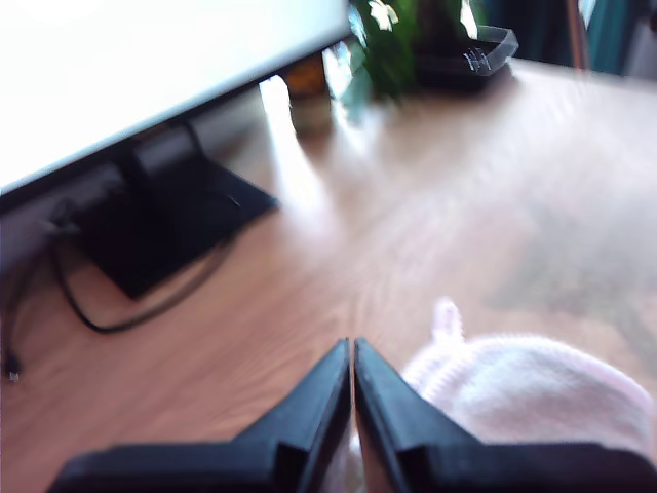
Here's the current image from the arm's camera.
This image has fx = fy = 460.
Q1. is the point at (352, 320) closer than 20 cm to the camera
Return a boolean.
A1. False

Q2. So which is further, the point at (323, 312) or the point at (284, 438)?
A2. The point at (323, 312).

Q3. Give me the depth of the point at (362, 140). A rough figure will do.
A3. Roughly 59 cm.

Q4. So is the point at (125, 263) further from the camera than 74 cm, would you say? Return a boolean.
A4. False

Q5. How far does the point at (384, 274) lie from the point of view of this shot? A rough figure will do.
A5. Roughly 41 cm.

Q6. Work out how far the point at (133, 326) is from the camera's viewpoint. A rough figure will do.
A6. Roughly 40 cm.

